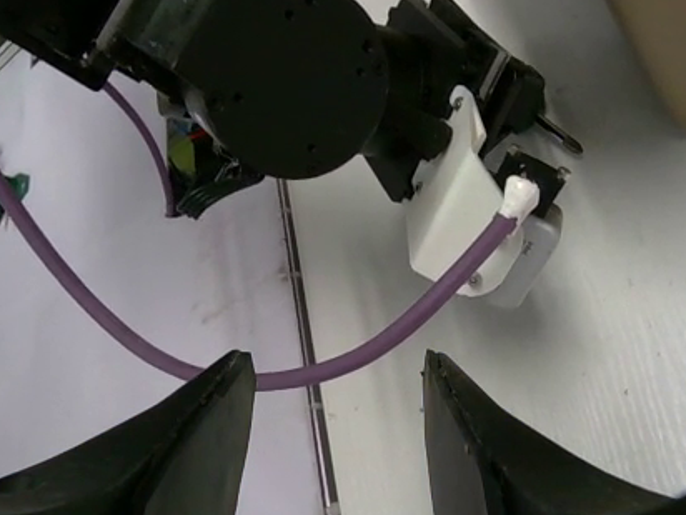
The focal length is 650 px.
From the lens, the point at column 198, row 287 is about 51.8 cm away.
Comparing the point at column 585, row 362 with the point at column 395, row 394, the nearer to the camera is the point at column 585, row 362.
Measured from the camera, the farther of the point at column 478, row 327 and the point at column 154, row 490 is the point at column 478, row 327.
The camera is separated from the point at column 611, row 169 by 34.4 cm.
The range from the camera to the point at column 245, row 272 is 48.9 cm.
